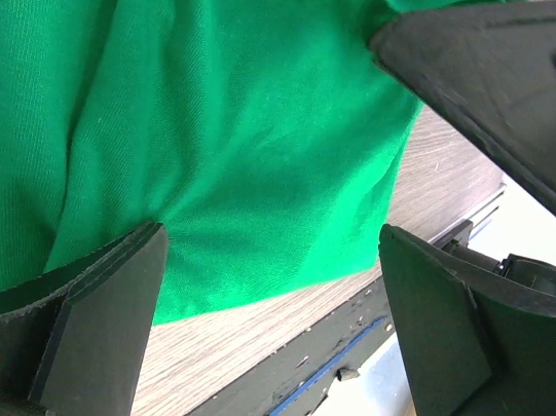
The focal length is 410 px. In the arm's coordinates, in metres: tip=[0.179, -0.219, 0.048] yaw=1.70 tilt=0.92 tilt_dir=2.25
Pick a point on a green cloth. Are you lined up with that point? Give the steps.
Green cloth: pixel (184, 81)
Where the gripper would land if lowered straight down: (241, 218)
Gap right in the image ≈ -0.017 m
Gap up in the image ≈ 0.055 m
Image right, in the arm's axes = (cos(yaw), sin(yaw)) = (cos(1.70), sin(1.70)) = (-0.129, 0.992)
Image up, in the arm's axes = (-sin(yaw), cos(yaw)) = (-0.992, -0.129)
Move = gap right · image right + gap up · image up = -0.017 · (-0.129, 0.992) + 0.055 · (-0.992, -0.129) = (-0.052, -0.024) m
Target = tip + move = (0.179, -0.219) + (-0.052, -0.024) = (0.127, -0.243) m
Distance to move = √((-0.052)² + (-0.024)²) = 0.057 m
Lined up (within 0.02 m)? 0.057 ≥ 0.02, so no
